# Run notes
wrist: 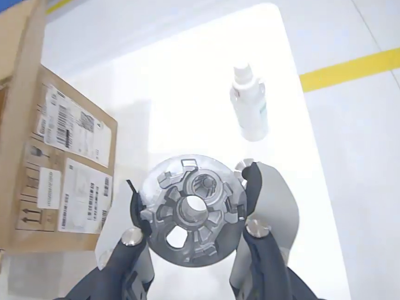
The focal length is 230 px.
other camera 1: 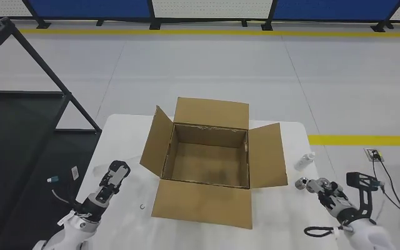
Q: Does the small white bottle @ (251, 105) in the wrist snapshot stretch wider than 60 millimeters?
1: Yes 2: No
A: 2
